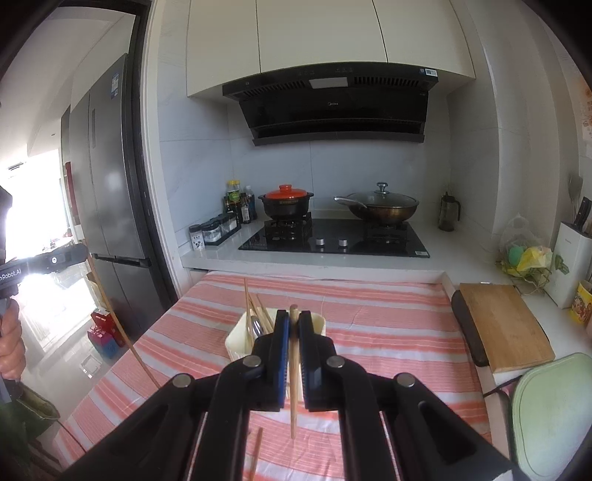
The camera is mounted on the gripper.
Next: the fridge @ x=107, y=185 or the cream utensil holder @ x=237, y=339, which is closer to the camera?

The cream utensil holder

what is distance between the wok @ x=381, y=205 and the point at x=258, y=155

Approximately 78.3 centimetres

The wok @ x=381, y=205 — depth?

Approximately 77.3 centimetres

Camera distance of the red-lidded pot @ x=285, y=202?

Approximately 93.0 centimetres

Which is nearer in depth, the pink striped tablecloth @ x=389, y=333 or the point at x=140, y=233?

The pink striped tablecloth @ x=389, y=333

